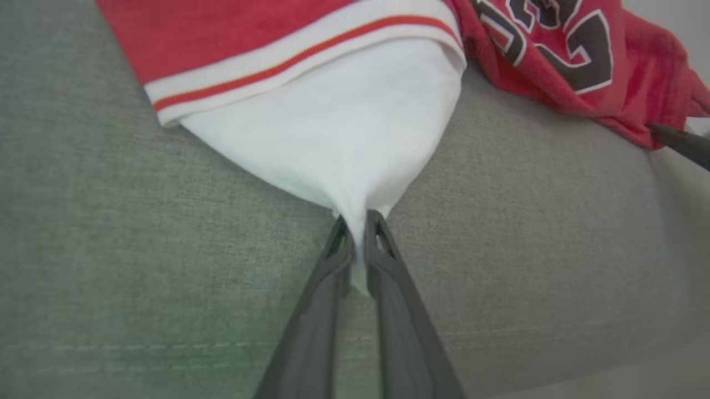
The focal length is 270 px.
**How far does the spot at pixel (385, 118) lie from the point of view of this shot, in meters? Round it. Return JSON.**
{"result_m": 0.10}

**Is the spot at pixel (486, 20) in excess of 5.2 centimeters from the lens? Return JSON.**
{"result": true}

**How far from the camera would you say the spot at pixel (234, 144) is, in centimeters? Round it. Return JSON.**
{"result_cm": 9}

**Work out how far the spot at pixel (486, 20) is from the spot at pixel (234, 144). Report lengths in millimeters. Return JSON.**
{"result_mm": 131}

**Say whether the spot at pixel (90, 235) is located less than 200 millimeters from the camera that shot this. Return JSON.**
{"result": true}

